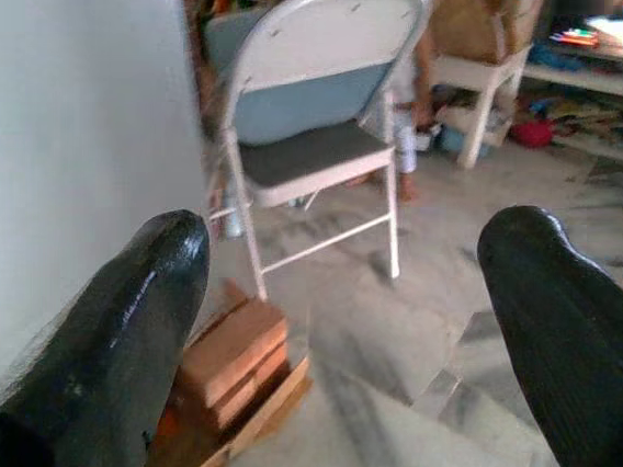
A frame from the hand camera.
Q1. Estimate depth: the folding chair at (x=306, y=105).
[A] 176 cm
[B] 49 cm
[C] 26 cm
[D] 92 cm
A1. [D]

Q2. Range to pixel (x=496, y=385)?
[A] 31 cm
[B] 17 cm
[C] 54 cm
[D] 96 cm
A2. [D]

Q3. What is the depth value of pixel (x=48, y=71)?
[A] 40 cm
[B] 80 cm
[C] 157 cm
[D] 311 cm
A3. [A]

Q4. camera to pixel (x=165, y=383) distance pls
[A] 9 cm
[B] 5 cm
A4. [A]

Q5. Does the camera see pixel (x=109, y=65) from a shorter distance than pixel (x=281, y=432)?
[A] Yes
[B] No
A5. [A]

